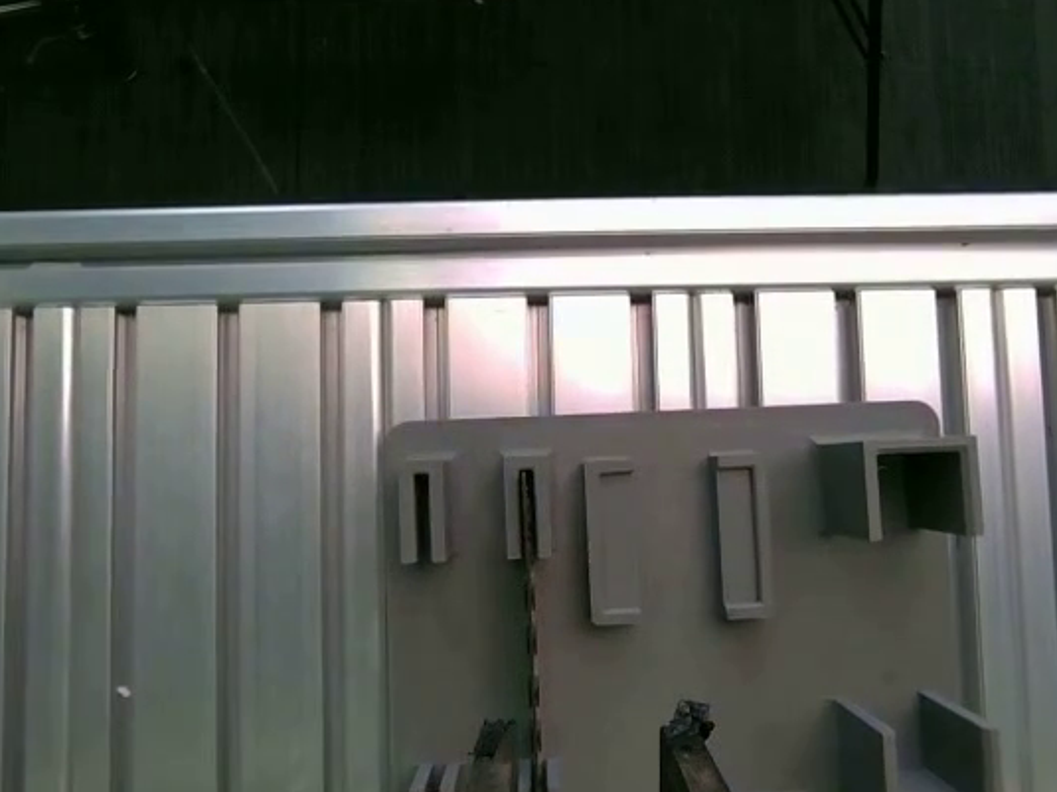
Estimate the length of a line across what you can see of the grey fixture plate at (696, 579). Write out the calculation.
Physical size ≈ 20.8 cm
Opposite edges: (390, 654), (954, 630)
Size in the image = √((954 − 390)² + (654 − 630)²) = 565 px
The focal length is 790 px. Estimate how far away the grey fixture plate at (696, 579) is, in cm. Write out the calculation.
Distance = focal length × physical size / size in the image = 790 × 20.8 / 565 = 29.1 cm
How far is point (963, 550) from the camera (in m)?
0.299
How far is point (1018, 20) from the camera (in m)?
1.134
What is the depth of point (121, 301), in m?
0.297
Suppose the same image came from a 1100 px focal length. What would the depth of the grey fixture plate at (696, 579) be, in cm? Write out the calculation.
Distance = focal length × physical size / size in the image = 1100 × 20.8 / 565 = 40.5 cm
